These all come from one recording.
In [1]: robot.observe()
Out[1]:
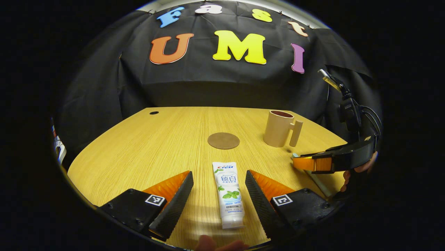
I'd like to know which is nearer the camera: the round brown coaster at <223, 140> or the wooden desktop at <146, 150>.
wooden desktop

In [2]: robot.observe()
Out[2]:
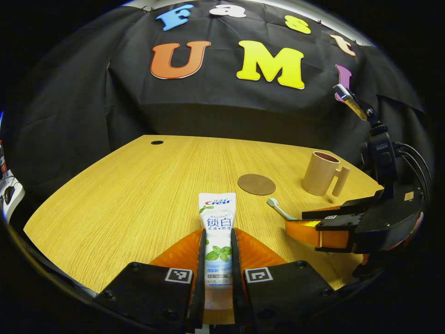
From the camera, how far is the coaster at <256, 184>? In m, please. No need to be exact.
0.35

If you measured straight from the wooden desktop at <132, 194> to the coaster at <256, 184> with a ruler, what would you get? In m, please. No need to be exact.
0.28

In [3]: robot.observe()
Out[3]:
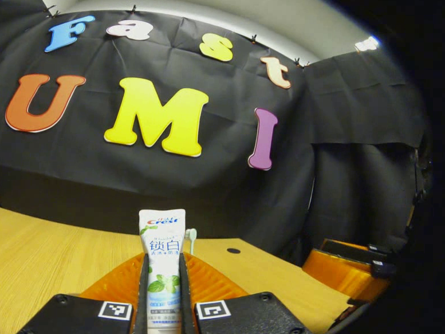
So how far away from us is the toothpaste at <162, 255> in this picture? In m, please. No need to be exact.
0.12

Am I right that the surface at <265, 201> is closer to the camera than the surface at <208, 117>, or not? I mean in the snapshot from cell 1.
Yep

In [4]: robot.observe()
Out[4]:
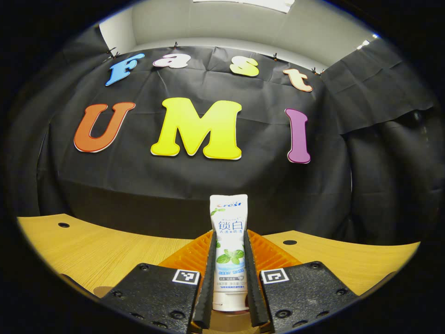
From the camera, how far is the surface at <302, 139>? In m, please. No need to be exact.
0.65

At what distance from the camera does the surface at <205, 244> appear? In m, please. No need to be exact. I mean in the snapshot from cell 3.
0.56

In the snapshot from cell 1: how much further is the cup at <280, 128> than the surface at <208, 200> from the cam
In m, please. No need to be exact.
0.12

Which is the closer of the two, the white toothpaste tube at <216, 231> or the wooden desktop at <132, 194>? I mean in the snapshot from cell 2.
white toothpaste tube

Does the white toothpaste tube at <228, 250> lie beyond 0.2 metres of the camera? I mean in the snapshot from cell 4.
Nope

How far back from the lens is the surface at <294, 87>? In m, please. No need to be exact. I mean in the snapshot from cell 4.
0.73

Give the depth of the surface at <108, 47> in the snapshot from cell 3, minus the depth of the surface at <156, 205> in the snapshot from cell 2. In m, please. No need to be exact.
0.26

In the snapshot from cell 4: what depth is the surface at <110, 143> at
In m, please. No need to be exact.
0.46

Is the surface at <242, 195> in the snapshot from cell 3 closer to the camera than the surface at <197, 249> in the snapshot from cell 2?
Nope

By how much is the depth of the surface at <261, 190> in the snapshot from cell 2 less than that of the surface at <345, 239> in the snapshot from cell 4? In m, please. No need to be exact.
0.27

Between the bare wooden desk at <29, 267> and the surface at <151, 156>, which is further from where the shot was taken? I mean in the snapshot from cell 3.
surface at <151, 156>

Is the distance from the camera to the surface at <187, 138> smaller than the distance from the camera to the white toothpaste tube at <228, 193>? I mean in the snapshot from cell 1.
Nope

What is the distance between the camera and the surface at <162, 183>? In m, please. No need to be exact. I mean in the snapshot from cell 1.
0.10

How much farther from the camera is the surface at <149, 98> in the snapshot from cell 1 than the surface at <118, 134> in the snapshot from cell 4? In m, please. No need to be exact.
0.11

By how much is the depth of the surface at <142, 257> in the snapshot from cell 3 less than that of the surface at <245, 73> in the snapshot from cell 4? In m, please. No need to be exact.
0.59

